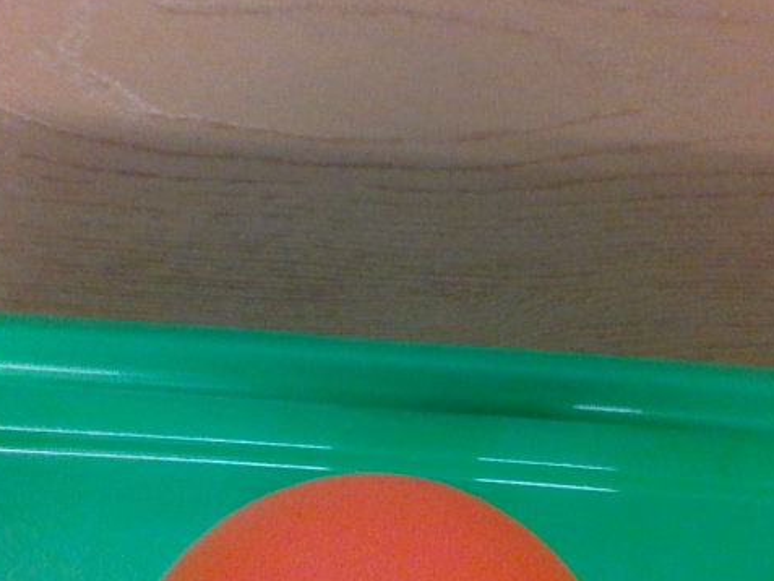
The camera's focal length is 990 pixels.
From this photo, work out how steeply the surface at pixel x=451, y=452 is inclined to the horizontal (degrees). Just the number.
25
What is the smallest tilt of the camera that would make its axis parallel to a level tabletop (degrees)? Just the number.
85
